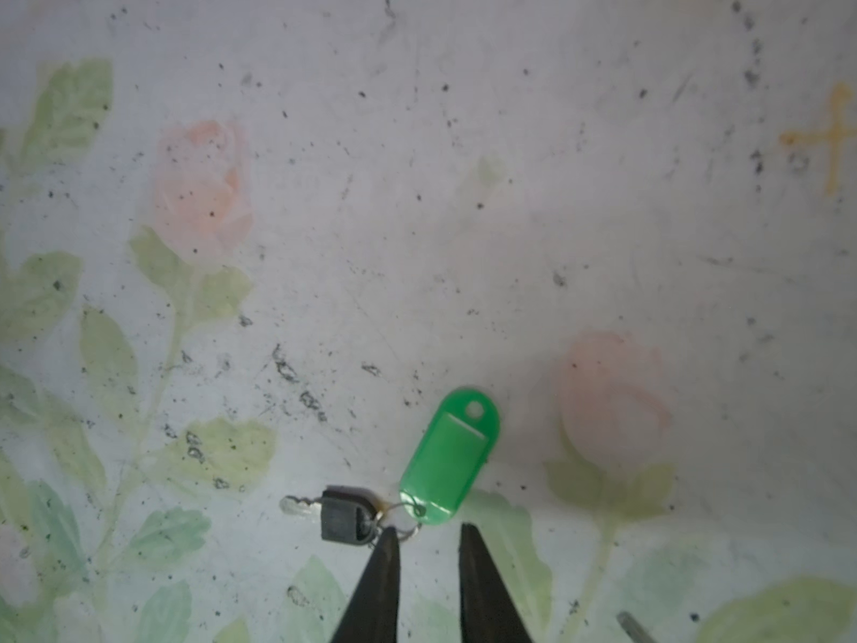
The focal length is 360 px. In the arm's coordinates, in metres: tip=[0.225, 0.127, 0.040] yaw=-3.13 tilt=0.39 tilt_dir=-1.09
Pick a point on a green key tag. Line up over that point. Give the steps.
Green key tag: at (461, 434)
Spot straight below the gripper: (448, 481)
Error right in the picture ≈ 0.005 m
Error up in the picture ≈ 0.015 m
Picture right, in the arm's axes = (cos(yaw), sin(yaw)) = (cos(-3.13), sin(-3.13)) = (-1.000, -0.012)
Picture up, in the arm's axes = (-sin(yaw), cos(yaw)) = (0.012, -1.000)
Move = error right × picture right + error up × picture up = 0.005 × (-1.000, -0.012) + 0.015 × (0.012, -1.000) = (-0.005, -0.015) m
Target = tip + move = (0.225, 0.127) + (-0.005, -0.015) = (0.220, 0.112) m
Distance to move = √((-0.005)² + (-0.015)²) = 0.016 m
Lined up to begin with (within 0.02 m)? 0.016 < 0.02, so yes
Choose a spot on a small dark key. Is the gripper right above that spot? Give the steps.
Small dark key: at (347, 510)
Spot straight below the gripper: (448, 481)
Error right in the picture ≈ -0.036 m
Error up in the picture ≈ -0.014 m
Picture right, in the arm's axes = (cos(yaw), sin(yaw)) = (cos(-3.13), sin(-3.13)) = (-1.000, -0.012)
Picture up, in the arm's axes = (-sin(yaw), cos(yaw)) = (0.012, -1.000)
Move = error right × picture right + error up × picture up = -0.036 × (-1.000, -0.012) + (-0.014) × (0.012, -1.000) = (0.036, 0.014) m
Target = tip + move = (0.225, 0.127) + (0.036, 0.014) = (0.261, 0.141) m
Distance to move = √(0.036² + 0.014²) = 0.039 m
Lined up (within 0.02 m)? 0.039 ≥ 0.02, so no
